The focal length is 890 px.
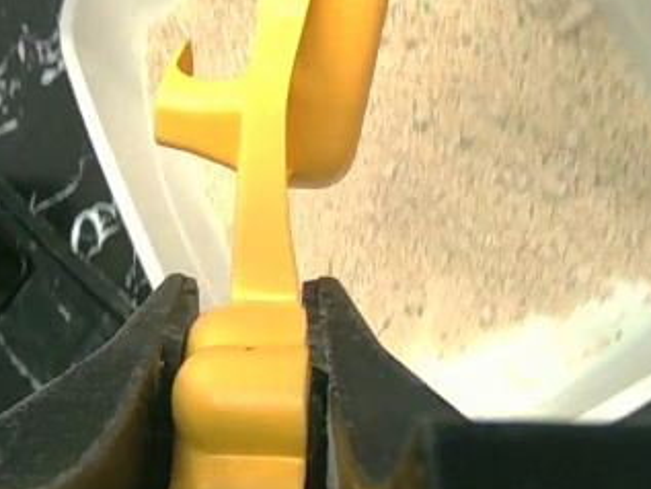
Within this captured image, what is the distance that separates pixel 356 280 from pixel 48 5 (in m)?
0.304

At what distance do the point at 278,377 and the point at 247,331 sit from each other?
0.47 inches

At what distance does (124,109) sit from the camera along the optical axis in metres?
0.532

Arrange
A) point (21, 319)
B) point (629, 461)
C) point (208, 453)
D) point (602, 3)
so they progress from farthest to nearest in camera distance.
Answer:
1. point (21, 319)
2. point (602, 3)
3. point (208, 453)
4. point (629, 461)

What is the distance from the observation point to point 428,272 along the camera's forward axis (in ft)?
1.562

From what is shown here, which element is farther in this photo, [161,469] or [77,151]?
[77,151]

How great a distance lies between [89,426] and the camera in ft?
0.275

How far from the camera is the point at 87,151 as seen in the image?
22.64 inches

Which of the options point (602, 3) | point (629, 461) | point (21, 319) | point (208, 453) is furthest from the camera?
point (21, 319)

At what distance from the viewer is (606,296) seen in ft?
1.468

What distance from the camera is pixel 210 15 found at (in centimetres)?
54.0

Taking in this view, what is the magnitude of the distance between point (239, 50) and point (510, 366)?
243mm

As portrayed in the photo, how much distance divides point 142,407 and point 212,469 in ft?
0.036

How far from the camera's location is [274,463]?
3.95 inches

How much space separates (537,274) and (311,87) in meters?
0.286

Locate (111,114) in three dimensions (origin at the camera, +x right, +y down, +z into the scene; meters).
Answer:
(-0.127, -0.077, 0.520)

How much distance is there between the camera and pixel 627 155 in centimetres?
44.8

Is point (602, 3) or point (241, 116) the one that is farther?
point (602, 3)

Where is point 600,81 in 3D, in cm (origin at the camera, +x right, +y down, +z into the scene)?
(14.1, -8.5, 45.9)

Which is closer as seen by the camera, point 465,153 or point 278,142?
point 278,142

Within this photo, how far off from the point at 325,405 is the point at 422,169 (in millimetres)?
380

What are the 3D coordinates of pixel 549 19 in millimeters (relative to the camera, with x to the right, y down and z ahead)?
(119, -121, 473)

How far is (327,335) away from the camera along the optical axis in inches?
4.45
